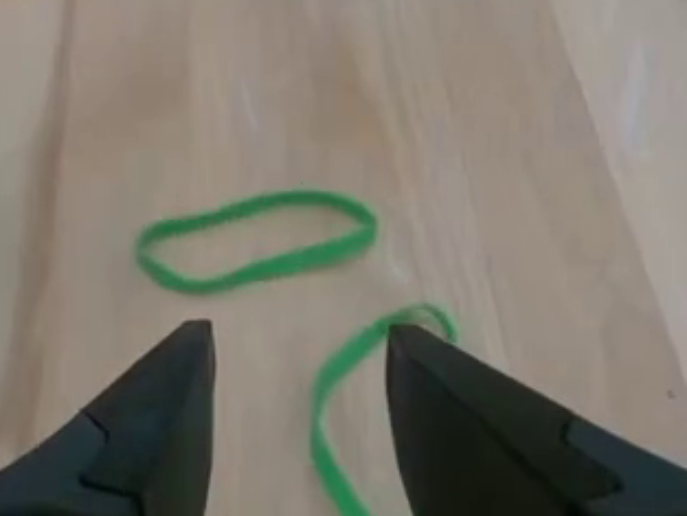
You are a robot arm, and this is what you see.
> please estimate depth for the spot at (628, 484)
~6.8 cm.
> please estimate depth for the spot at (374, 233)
~23.5 cm.
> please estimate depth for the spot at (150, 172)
~24.0 cm.
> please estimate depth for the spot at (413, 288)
~22.6 cm.
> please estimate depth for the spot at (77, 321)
~21.4 cm.
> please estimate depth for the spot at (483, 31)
~27.8 cm.
